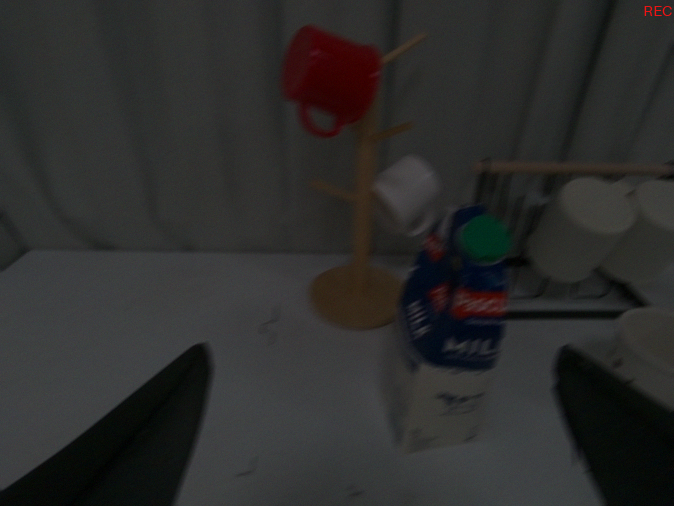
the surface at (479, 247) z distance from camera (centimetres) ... 26.8
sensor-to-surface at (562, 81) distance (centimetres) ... 48.9
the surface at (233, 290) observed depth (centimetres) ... 56.8
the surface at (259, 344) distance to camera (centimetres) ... 48.3
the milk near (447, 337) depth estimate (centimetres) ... 28.5
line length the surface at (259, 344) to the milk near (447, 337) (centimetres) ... 26.0
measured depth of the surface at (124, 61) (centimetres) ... 47.5
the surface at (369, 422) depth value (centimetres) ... 39.5
